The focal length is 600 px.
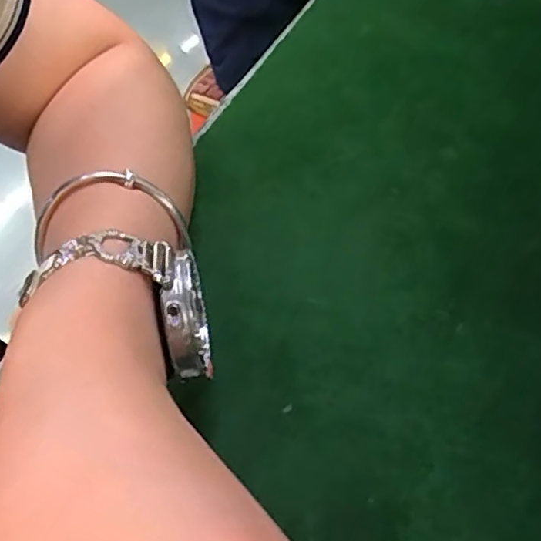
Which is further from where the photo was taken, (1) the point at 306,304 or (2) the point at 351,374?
(1) the point at 306,304

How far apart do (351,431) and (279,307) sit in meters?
0.066

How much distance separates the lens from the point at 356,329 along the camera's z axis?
0.252 metres

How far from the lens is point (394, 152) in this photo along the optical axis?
329 millimetres

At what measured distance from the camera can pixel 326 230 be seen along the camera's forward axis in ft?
0.966

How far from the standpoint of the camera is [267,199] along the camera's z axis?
31.5 cm

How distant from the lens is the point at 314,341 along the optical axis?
25.0 cm

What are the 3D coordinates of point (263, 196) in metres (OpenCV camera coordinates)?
(-0.003, -0.039, 0.317)

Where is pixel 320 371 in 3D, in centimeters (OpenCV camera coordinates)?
(2.0, 4.0, 24.0)

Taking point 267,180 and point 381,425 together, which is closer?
point 381,425

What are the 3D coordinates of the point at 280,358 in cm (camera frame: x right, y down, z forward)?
(0.4, 3.6, 24.6)

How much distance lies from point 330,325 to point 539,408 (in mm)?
86

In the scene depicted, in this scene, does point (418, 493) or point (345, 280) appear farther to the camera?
point (345, 280)

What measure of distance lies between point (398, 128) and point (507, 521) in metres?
0.226

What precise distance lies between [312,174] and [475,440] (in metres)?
0.168

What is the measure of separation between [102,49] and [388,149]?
0.158 meters

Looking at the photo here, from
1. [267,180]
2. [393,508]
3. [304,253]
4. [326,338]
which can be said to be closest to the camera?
[393,508]

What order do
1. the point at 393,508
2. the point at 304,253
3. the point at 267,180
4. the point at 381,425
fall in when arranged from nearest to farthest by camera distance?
the point at 393,508 → the point at 381,425 → the point at 304,253 → the point at 267,180

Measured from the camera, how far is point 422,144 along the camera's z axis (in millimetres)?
336

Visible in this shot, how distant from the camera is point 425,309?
255mm

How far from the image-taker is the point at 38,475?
0.129 meters

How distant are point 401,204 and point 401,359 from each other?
0.096m

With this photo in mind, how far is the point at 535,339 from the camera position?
0.239 m
